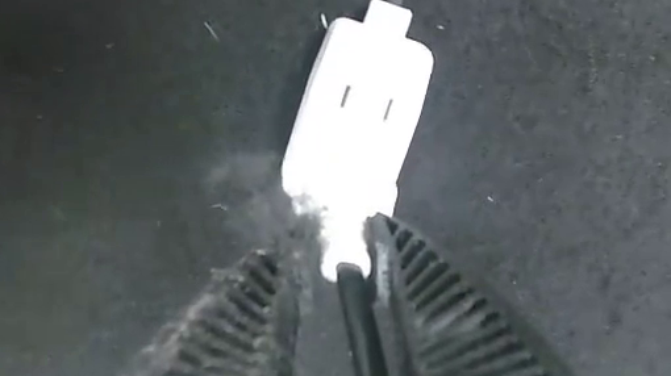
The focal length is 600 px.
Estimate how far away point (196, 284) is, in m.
0.18
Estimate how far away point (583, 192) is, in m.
0.19
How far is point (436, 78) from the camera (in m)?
0.17
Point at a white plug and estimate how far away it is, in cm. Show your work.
Pixel: (370, 75)
Endpoints: (296, 123), (405, 154)
Size in pixels = √((405 − 296)² + (154 − 123)²) = 113 px
Physical size ≈ 2.9 cm
Distance from the camera = focal length × physical size / size in pixels = 600 × 2.9 / 113 = 15.4 cm
